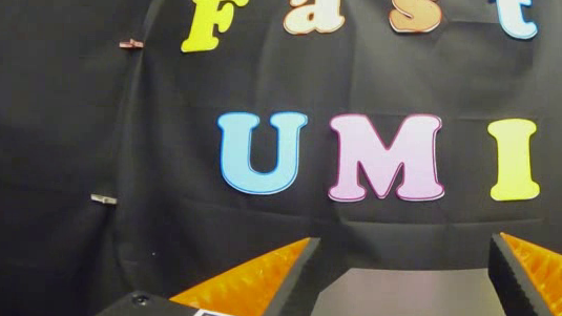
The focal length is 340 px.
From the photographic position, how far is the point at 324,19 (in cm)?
116.7

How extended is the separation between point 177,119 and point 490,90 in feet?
3.723

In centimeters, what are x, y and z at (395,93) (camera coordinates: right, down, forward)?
(36.3, -23.4, 103.7)

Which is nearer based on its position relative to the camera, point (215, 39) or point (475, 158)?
point (475, 158)

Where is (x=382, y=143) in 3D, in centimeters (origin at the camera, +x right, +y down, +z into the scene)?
(31.2, -5.0, 102.7)

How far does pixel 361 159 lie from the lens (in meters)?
1.041

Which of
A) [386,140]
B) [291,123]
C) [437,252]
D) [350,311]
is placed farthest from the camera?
[291,123]

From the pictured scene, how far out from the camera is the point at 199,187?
1220mm

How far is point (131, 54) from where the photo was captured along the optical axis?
55.49 inches

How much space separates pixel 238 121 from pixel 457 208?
78.8 centimetres

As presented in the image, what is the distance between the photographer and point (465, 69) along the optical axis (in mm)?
965

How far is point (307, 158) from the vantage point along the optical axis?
1.103 m

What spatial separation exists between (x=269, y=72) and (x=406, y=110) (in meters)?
0.506

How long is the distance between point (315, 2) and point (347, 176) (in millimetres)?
761

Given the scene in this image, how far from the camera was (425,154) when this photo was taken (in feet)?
3.209

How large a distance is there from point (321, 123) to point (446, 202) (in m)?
0.485

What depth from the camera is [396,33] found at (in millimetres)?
1066

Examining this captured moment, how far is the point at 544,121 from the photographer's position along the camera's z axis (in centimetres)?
84.0

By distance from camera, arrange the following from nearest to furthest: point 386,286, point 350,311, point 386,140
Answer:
1. point 350,311
2. point 386,286
3. point 386,140

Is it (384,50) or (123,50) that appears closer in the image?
(384,50)

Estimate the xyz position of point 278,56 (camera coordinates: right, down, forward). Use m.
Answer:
(-0.020, -0.413, 1.201)

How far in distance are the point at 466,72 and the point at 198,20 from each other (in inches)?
44.07

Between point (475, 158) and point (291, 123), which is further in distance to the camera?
point (291, 123)
